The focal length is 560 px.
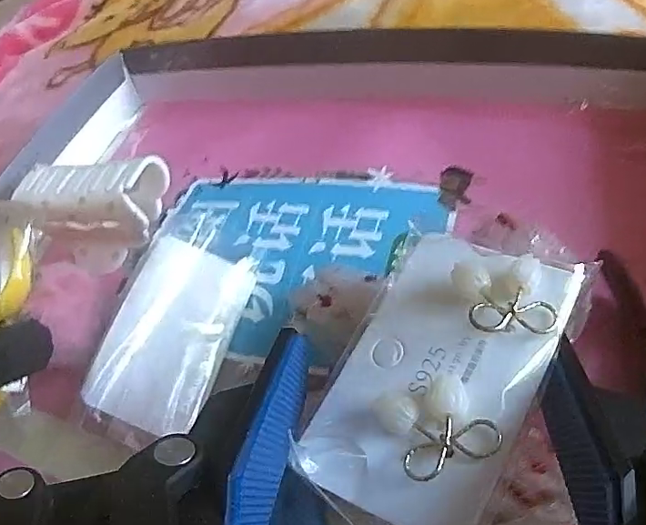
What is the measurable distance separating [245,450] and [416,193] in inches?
5.87

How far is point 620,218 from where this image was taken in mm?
183

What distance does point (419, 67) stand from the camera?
0.799 ft

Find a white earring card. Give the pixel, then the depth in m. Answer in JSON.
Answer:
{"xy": [453, 383], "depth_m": 0.105}

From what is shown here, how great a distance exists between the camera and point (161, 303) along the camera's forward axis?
18.7 centimetres

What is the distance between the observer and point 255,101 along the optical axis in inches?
11.13

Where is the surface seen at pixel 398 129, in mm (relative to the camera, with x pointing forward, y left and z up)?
(243, -33, 59)

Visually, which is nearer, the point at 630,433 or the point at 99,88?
the point at 630,433

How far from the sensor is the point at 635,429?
0.255 ft

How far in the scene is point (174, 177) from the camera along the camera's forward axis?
261mm

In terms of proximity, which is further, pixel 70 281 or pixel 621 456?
pixel 70 281

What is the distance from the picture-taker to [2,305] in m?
0.176

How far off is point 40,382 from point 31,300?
3.9 cm

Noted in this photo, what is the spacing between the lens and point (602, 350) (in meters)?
0.153

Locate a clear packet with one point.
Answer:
(171, 328)

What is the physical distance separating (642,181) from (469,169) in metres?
0.071

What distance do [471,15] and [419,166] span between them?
0.133 meters

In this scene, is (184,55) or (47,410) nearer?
(47,410)

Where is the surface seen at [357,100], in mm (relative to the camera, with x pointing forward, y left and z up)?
(263, -15, 78)
